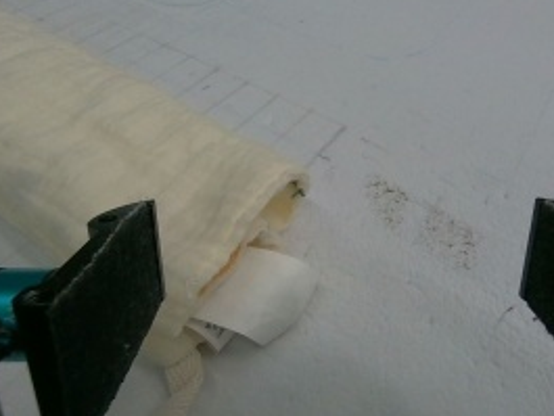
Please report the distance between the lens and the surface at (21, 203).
15.1 cm.
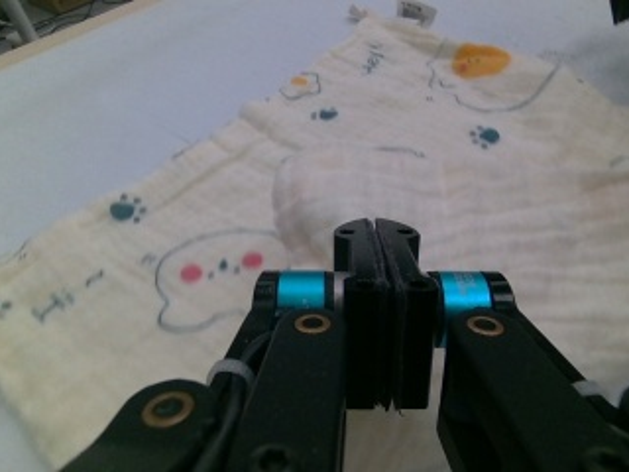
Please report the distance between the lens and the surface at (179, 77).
28.1 cm.
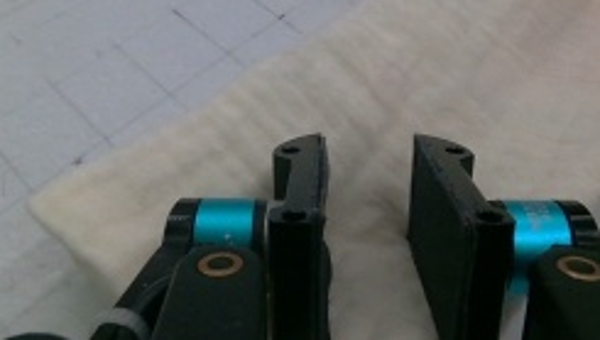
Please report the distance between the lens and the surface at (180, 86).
14.1 cm.
